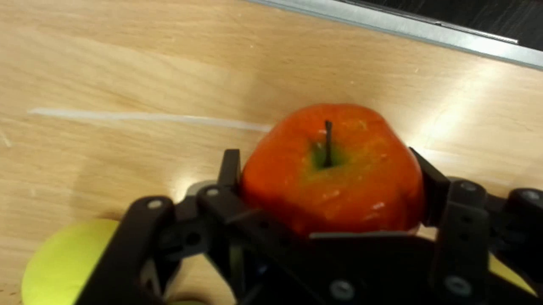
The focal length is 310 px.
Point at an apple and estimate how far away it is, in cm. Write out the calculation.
Pixel: (332, 176)
Endpoints: (242, 173), (418, 164)
Size in pixels = √((418 - 242)² + (173 - 164)²) = 176 px
Physical size ≈ 7.0 cm
Distance = focal length × physical size / size in pixels = 310 × 7.0 / 176 = 12.3 cm
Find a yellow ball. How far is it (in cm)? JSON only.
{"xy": [61, 265], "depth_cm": 14.4}
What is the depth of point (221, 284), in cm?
21.6
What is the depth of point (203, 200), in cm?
10.8
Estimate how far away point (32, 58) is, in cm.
14.9
